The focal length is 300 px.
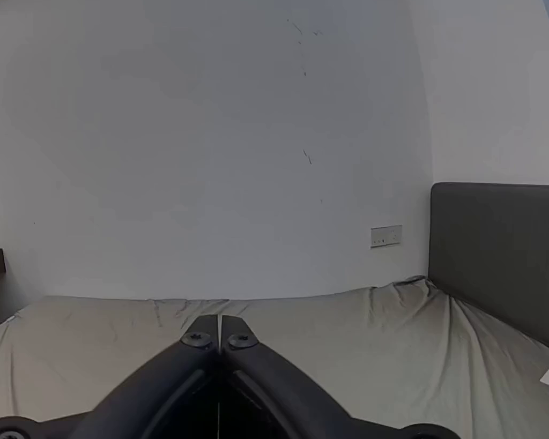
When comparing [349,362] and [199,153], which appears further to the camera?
[199,153]

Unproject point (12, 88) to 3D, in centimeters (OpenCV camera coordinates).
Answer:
(-136.5, -66.5, 108.4)

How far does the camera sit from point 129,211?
4.200 feet

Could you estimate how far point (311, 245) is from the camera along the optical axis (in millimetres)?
1419

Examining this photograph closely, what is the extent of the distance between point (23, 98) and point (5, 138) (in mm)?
240

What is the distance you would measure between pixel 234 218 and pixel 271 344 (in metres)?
0.58

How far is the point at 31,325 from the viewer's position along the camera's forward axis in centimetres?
94.5

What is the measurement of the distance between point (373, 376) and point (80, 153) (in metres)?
1.48

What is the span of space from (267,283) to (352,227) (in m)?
0.47

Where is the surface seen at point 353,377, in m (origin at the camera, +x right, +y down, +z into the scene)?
(0.242, 0.460, 0.811)

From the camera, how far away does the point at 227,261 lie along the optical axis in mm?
1374

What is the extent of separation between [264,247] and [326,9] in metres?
1.21

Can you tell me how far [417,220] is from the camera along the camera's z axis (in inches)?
58.37

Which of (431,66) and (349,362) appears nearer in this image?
(349,362)

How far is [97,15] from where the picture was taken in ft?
3.64

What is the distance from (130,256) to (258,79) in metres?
1.02

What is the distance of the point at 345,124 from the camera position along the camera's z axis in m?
1.37

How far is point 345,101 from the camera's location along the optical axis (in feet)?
4.44

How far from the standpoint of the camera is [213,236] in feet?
4.43

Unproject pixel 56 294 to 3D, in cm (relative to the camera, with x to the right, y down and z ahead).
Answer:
(-110.0, 42.4, 127.5)

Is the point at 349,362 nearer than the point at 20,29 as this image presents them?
Yes
